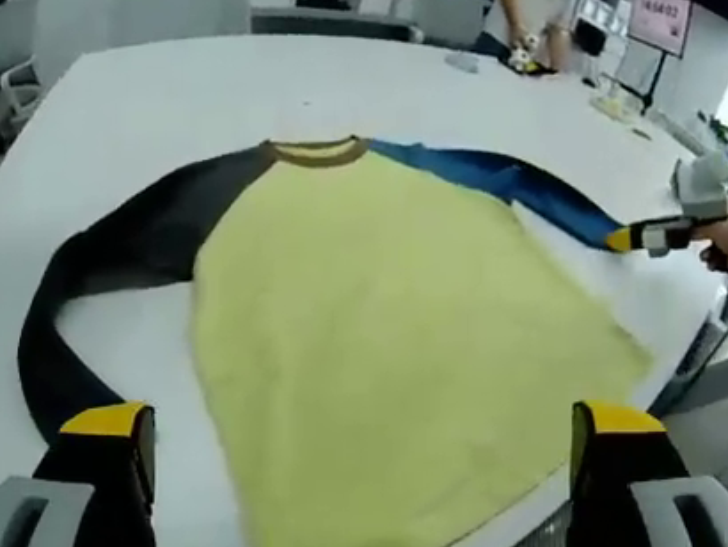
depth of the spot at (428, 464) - 0.206 m
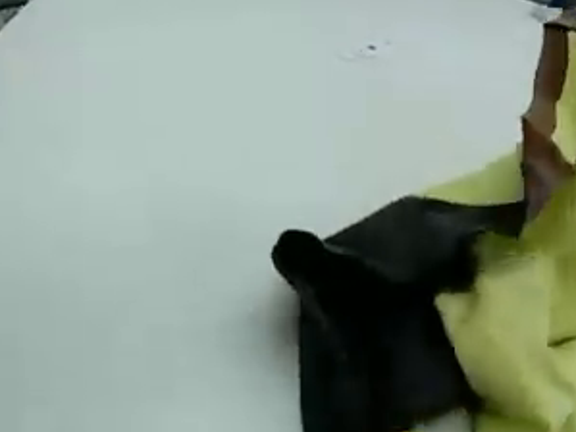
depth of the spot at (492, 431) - 0.130 m
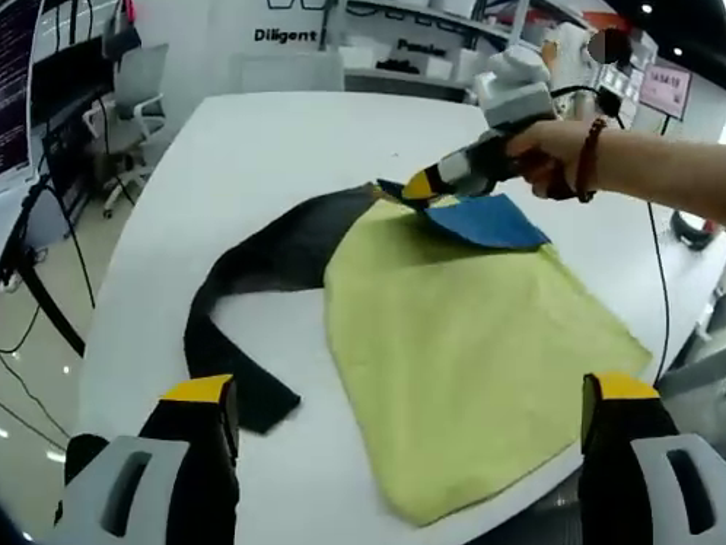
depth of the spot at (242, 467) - 0.183 m
